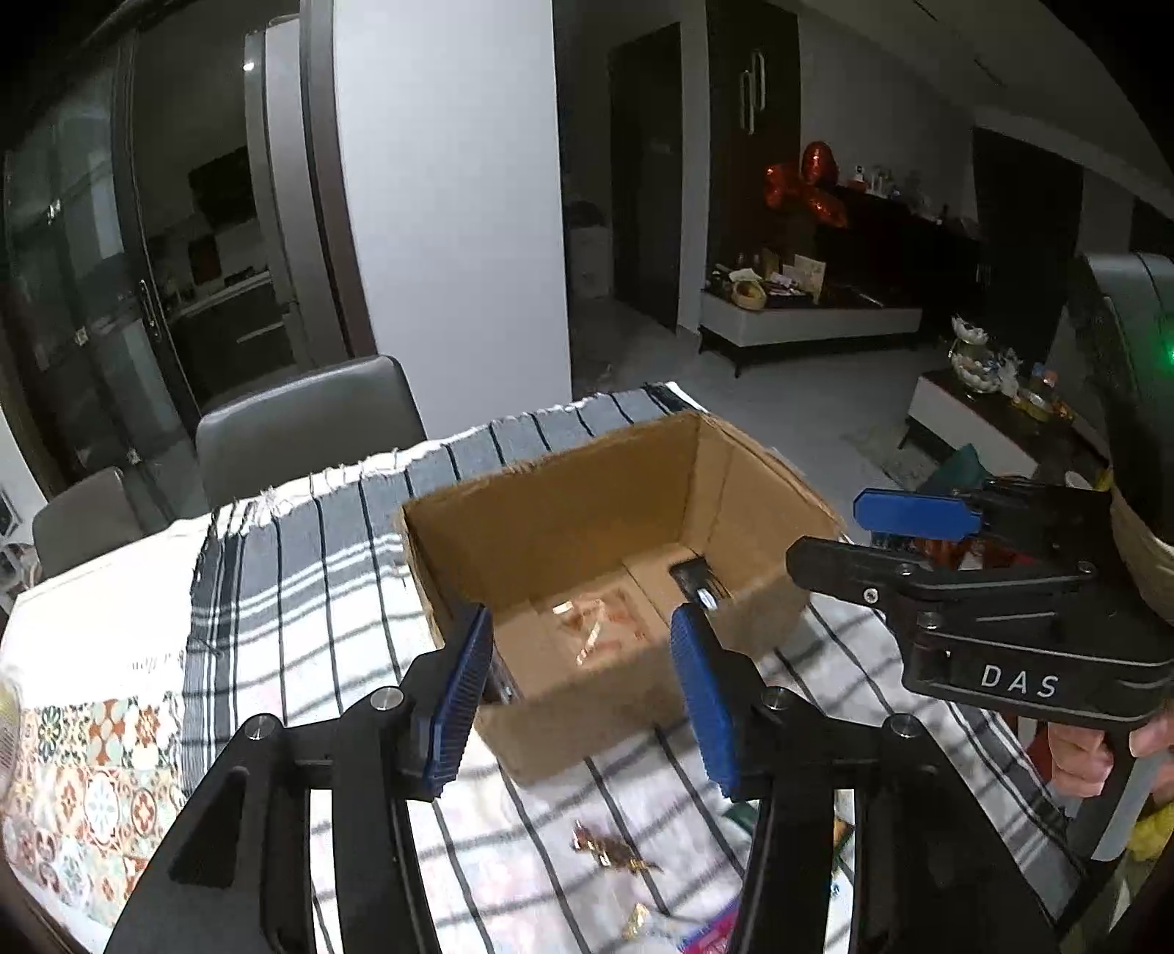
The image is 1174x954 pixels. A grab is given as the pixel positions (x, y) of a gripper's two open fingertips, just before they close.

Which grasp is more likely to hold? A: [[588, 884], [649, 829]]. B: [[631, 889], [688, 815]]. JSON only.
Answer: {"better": "A", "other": "slips"}

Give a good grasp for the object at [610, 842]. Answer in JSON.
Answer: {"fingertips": [[590, 873], [629, 826]]}

